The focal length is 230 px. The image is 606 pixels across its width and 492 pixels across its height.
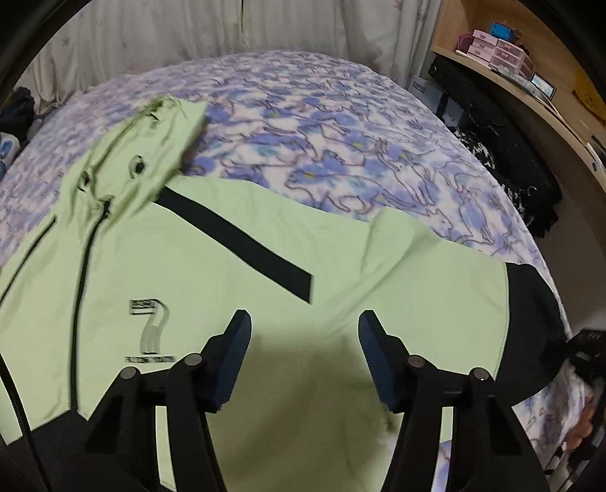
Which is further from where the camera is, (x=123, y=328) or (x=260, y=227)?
(x=260, y=227)

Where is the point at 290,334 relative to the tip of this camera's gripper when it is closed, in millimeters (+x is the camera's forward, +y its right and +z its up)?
(42, -8, -25)

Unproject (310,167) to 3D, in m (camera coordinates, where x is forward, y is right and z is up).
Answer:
(0.296, 0.012, 0.119)

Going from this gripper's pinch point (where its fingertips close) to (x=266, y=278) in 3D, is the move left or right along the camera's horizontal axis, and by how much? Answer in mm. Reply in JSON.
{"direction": "left", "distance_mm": 30}

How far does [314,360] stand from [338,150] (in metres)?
0.29

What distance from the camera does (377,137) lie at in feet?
1.19

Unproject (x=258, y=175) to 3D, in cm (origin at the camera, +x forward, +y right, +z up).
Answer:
(27.7, -5.4, 10.2)

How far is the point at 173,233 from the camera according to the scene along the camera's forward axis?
20.8 centimetres

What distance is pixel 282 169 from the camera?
0.29 metres

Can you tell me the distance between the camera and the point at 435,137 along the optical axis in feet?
1.33

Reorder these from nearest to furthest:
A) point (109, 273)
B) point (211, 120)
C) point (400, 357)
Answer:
point (400, 357) → point (109, 273) → point (211, 120)

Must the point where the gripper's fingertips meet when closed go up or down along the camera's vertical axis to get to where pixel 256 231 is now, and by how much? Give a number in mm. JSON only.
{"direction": "up", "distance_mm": 59}

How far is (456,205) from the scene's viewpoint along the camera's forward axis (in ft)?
0.96

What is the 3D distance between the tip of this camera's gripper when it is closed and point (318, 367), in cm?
5.7

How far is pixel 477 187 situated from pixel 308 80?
19.08 inches

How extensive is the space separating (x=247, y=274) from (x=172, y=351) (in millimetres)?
94

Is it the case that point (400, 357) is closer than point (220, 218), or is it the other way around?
point (400, 357)

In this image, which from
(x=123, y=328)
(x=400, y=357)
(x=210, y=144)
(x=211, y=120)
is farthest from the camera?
(x=211, y=120)

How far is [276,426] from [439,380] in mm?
124

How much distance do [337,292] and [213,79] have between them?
62.2 centimetres

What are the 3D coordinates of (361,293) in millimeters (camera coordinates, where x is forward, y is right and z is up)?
(191, 50, -31)

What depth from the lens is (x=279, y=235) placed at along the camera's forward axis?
22.7 cm

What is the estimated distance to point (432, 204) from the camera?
287 mm

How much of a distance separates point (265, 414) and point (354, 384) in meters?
0.07

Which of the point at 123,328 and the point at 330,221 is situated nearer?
the point at 123,328

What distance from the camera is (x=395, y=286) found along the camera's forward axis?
0.20m

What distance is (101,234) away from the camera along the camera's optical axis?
0.20 m
